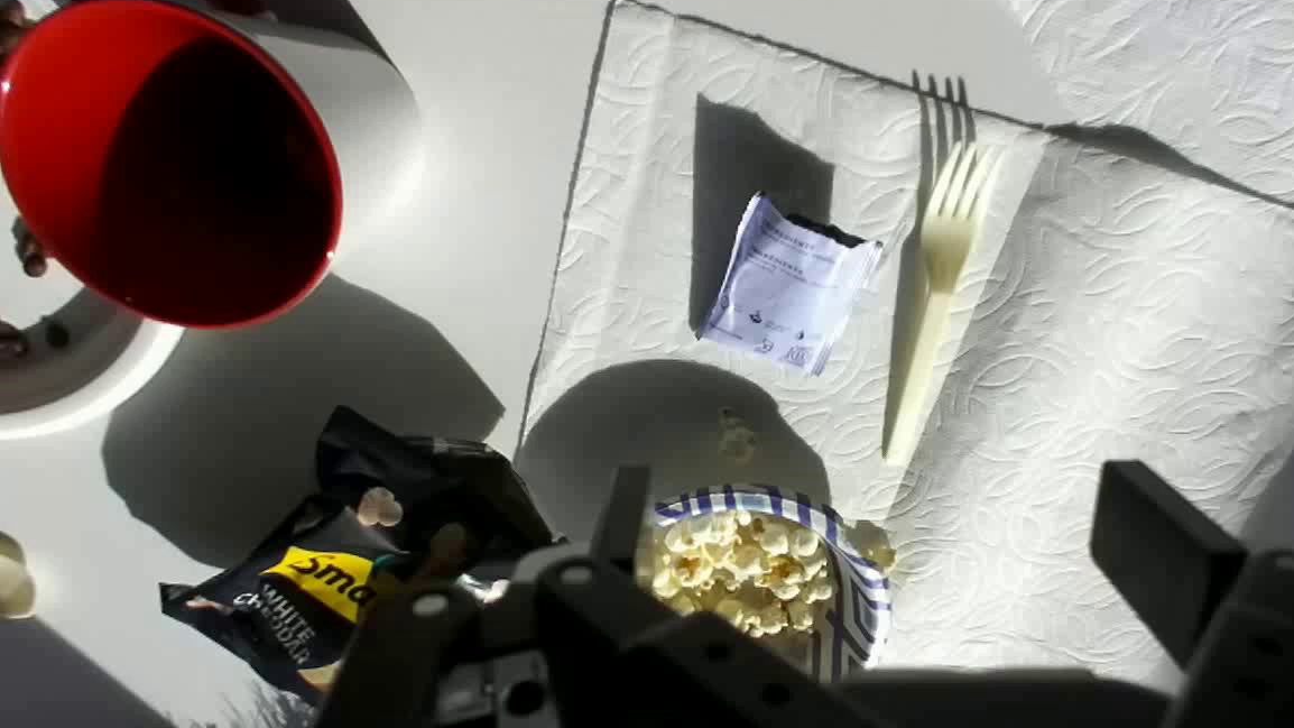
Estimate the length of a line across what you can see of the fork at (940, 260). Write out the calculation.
True size ≈ 14.8 cm
Opposite edges: (883, 447), (976, 144)
Size in the image = √((976 - 883)² + (447 - 144)²) = 317 px
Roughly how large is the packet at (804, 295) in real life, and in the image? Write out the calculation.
True size ≈ 5.8 cm
Opposite edges: (729, 264), (849, 315)
Size in the image = √((849 - 729)² + (315 - 264)²) = 130 px
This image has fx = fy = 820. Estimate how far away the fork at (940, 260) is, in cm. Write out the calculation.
Distance from the camera = focal length · true size / size in the image = 820 · 14.8 / 317 = 38.3 cm
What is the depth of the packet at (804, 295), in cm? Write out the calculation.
Distance from the camera = focal length · true size / size in the image = 820 · 5.8 / 130 = 36.6 cm
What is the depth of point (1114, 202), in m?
0.363
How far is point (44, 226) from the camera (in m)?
0.246
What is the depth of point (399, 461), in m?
0.350
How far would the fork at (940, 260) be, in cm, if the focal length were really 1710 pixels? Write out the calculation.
Distance from the camera = focal length · true size / size in the image = 1710 · 14.8 / 317 = 79.8 cm
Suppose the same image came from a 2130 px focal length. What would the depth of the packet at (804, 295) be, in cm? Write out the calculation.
Distance from the camera = focal length · true size / size in the image = 2130 · 5.8 / 130 = 95.0 cm
